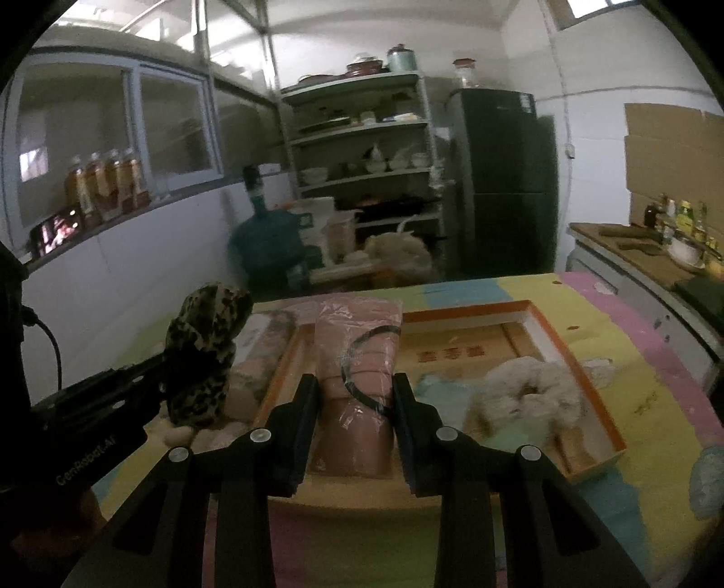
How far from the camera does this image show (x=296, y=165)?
70.12 inches

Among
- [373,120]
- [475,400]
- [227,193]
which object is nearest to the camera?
[475,400]

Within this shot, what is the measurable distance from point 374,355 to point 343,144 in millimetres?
2169

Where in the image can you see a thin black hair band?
(348, 364)

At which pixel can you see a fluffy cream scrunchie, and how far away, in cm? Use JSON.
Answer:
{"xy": [527, 395], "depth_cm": 18.8}

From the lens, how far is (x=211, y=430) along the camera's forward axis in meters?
0.22

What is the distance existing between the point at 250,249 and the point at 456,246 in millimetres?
1627

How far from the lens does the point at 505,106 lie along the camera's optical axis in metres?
1.23

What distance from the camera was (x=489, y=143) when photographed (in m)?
1.40

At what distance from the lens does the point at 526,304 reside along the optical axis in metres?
0.31

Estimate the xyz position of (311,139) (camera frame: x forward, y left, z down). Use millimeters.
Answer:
(1667, 311, -1173)

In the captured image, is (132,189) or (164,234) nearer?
(132,189)

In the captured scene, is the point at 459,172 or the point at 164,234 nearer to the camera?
the point at 164,234

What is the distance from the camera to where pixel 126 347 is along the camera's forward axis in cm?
47.8

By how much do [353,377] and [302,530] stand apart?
0.15m

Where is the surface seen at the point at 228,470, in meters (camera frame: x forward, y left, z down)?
(0.061, 0.035, 0.044)

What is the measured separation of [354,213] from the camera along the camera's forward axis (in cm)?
148.9

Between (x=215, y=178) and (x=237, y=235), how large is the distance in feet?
1.13

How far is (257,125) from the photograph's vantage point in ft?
4.92
